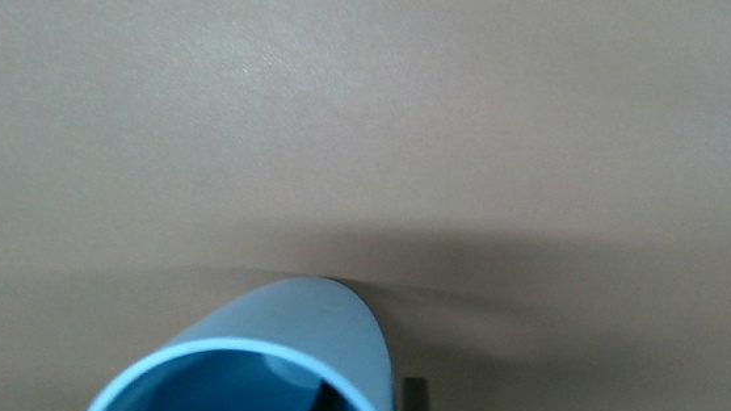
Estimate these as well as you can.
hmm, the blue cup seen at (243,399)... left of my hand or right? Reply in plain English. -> Going by the photo, left.
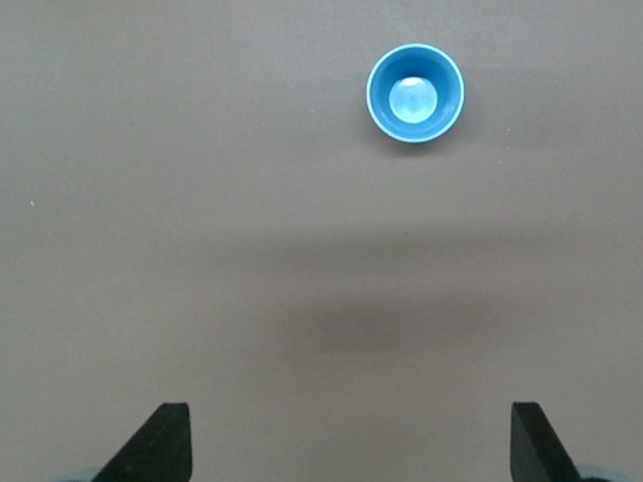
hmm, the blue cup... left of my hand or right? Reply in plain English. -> Going by the photo, right.
